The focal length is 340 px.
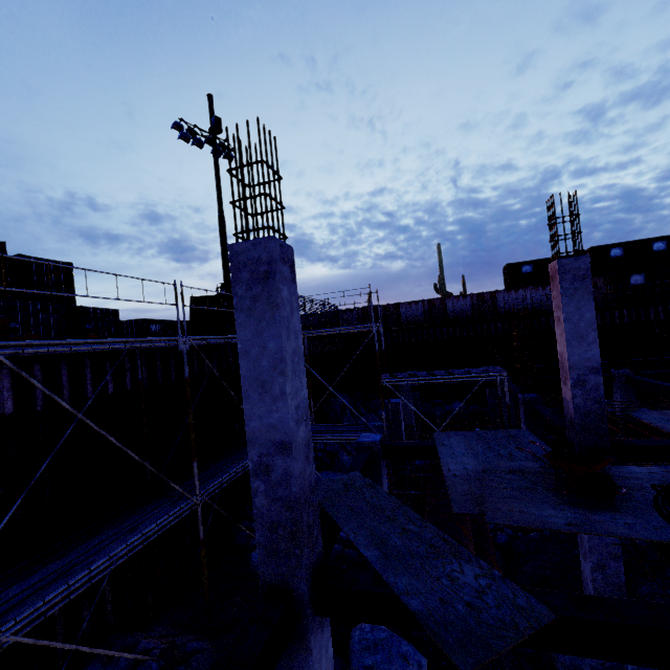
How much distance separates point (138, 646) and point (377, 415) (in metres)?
18.8

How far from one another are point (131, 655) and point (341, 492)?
4.90 m

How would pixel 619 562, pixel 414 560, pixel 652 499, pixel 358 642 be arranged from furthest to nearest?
pixel 619 562, pixel 358 642, pixel 652 499, pixel 414 560

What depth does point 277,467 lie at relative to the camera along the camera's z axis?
396cm

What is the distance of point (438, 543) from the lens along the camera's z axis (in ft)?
14.6

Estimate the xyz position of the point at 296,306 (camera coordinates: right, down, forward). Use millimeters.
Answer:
(-504, -380, 4418)

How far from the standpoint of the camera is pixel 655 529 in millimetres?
4219

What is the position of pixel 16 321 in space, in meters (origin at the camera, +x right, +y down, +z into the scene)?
(-13.78, -0.57, 14.48)

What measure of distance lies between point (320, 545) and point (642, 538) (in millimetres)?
3944

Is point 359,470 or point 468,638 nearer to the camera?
point 468,638

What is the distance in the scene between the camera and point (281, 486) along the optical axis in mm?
3945

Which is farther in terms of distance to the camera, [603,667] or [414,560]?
[603,667]

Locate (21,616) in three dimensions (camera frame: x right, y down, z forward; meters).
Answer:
(-4.45, 3.99, 4.75)

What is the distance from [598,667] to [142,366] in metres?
12.4

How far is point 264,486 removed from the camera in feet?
13.2

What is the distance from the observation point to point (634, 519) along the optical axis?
14.6 ft

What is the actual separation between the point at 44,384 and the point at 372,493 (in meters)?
6.90

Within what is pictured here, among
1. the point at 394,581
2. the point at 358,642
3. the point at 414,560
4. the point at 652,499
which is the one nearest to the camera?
the point at 394,581

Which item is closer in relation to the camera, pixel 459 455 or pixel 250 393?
pixel 250 393

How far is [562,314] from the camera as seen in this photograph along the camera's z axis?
7.42 metres

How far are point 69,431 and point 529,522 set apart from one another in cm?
862

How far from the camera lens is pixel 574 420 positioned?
24.2 ft

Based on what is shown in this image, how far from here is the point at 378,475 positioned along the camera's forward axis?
8.66m
